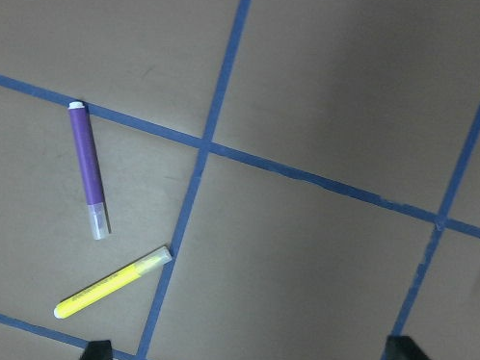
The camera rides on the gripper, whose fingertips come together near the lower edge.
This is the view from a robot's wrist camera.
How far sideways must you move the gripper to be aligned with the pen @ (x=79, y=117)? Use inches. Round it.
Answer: left by 5 in
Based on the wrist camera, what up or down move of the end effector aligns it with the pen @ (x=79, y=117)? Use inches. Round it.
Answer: up by 4 in
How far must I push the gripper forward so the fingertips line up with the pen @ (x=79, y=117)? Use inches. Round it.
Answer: approximately 11 in
